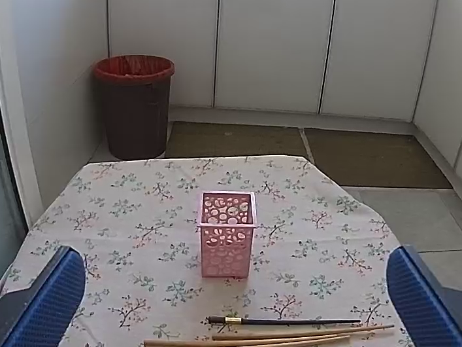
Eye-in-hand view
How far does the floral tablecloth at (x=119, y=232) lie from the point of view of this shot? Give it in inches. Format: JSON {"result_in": 24.3}
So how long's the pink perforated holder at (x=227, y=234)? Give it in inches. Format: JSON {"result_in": 4.9}
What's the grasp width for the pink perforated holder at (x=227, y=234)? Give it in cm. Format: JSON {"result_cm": 7.0}
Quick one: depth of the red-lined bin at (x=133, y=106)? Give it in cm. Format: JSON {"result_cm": 120.7}
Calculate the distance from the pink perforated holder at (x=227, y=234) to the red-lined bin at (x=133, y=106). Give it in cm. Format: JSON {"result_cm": 79.3}
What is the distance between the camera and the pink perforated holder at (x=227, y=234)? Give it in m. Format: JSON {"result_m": 0.513}
